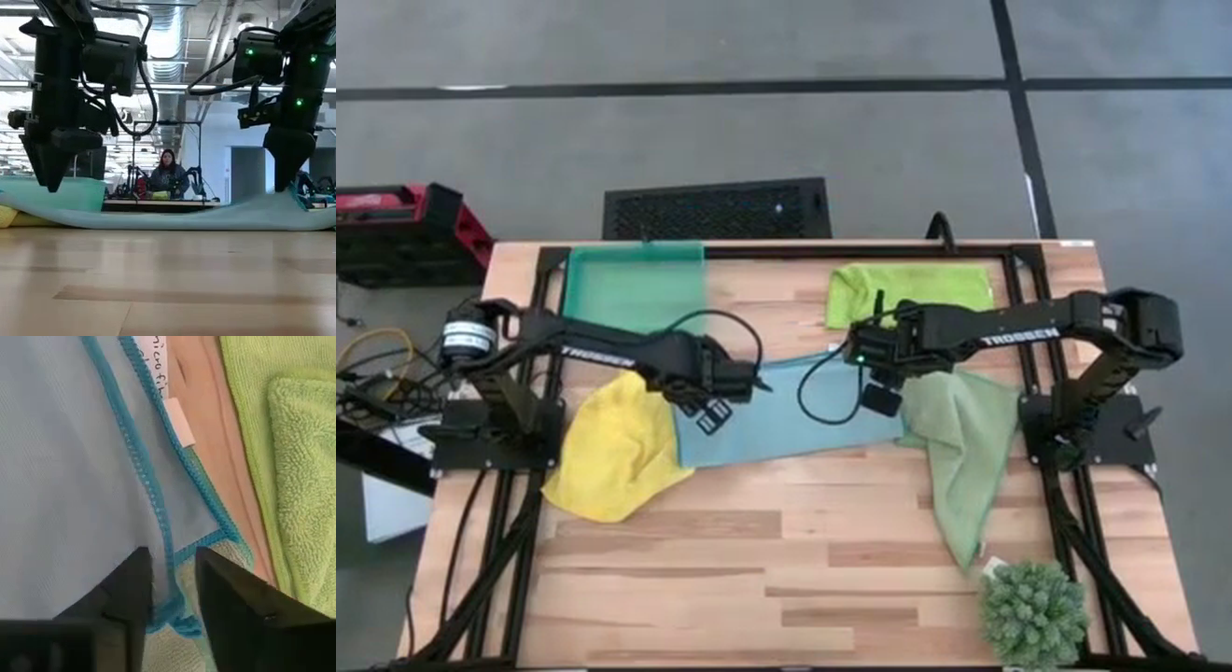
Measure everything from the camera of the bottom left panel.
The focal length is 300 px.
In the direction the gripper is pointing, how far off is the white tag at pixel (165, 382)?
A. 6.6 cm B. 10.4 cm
A
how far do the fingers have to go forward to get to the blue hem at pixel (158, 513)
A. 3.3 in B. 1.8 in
B
